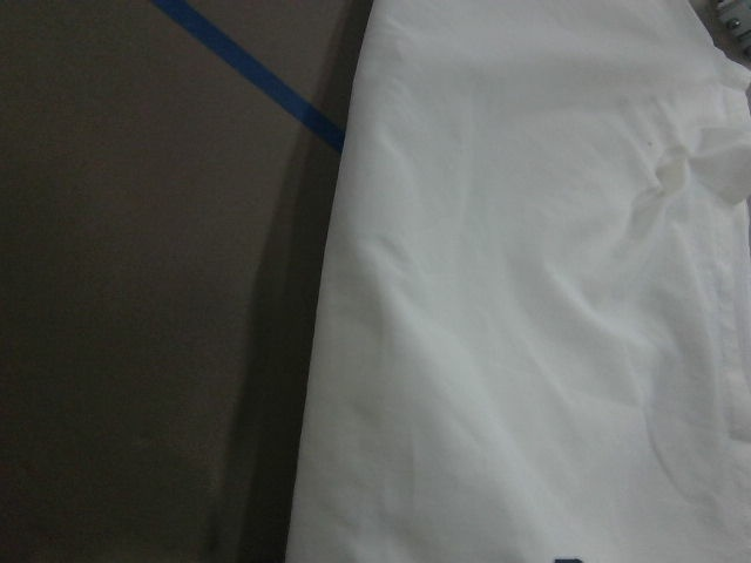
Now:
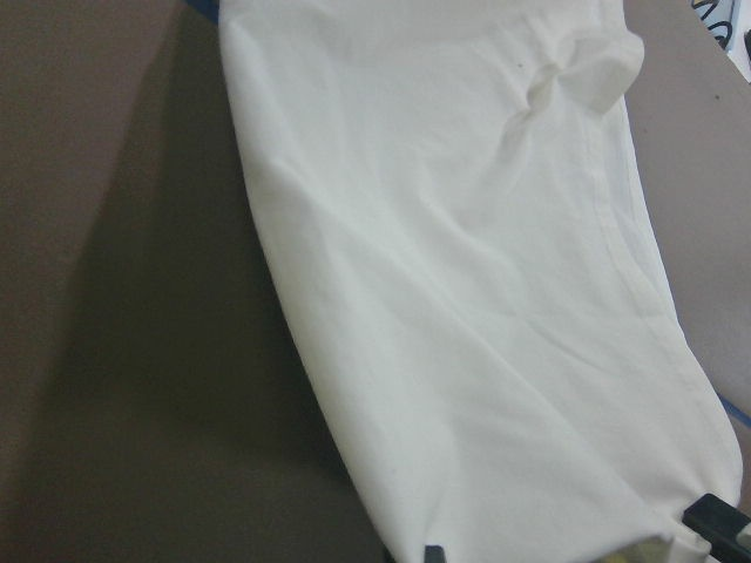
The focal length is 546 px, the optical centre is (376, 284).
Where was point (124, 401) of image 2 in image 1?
out of view
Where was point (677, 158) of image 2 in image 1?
out of view
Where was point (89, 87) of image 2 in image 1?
[188, 218]
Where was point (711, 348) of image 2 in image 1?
out of view
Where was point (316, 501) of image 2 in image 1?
out of view
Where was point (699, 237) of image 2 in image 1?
out of view
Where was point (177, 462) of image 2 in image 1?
out of view
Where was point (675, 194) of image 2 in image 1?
out of view
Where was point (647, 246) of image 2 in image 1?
out of view
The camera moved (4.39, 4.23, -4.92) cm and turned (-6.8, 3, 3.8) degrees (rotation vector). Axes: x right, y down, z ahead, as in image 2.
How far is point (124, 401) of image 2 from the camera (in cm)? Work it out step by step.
Same point in image 1: out of view, so can't triangulate
Estimated depth ≈ 21.3 cm
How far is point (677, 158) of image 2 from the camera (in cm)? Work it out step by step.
Same point in image 1: out of view, so can't triangulate
Estimated depth ≈ 51.3 cm
